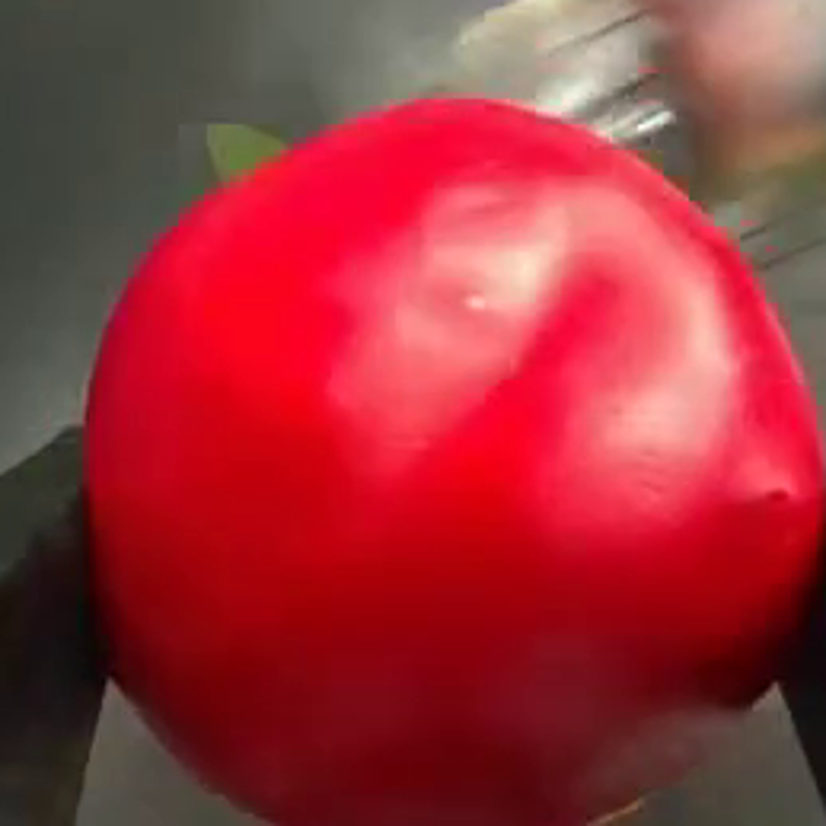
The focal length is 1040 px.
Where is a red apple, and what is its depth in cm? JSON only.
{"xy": [454, 467], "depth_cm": 7.1}
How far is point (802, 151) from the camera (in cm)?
51.3
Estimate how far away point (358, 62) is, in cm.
40.4
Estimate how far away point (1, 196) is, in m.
0.333
